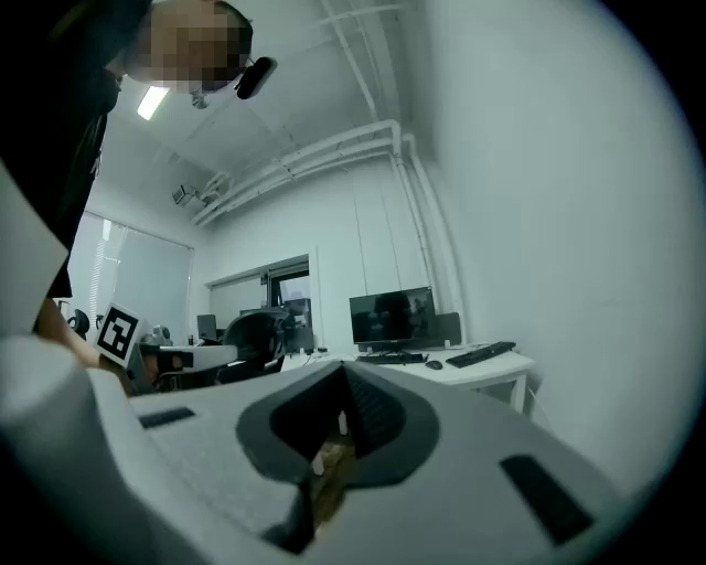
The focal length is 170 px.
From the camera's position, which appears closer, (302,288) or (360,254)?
(360,254)

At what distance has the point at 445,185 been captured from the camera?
1418 mm

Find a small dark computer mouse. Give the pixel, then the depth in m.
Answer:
(436,365), 0.765 m

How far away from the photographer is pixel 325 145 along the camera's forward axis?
1421 mm

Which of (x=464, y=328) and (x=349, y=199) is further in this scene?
(x=349, y=199)

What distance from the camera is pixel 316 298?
5.256 feet

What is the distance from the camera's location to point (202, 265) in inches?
88.80

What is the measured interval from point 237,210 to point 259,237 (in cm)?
91.1

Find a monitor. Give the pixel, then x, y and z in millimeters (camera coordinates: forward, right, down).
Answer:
[392,319], at (1167, 320, 274)

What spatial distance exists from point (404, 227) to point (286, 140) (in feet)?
6.666

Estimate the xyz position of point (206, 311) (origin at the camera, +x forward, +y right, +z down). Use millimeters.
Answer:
(2254, -2328, 498)

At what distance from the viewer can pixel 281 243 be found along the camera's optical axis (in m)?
1.876

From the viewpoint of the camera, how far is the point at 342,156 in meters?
1.619

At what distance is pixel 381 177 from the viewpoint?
1634mm

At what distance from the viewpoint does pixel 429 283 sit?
1261 millimetres

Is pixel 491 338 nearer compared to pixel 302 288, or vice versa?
pixel 491 338

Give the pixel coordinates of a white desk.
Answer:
[496, 370]

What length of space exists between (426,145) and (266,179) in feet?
6.605

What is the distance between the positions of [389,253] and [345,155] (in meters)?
1.179

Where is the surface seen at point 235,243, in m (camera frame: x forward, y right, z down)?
(2.169, -1.661, -0.567)
